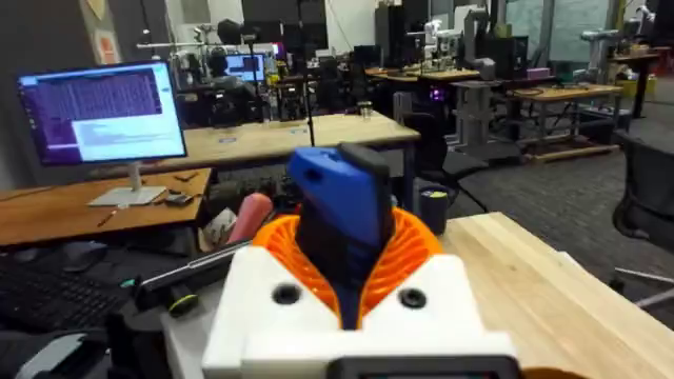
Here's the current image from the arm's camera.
Operator: What's nearer the camera in this picture, point 504,38 or point 569,191?
Robot: Point 569,191
Operator: Taking depth into account, what's the distance between point 385,324 and point 635,28? Answer in centimetres. A rough figure will do. Say it as you would aloud.
Robot: Six hundred seventy-nine centimetres
Operator: Point to a handle.
Robot: 337,215
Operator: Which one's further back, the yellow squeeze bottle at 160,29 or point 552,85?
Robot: Not in view
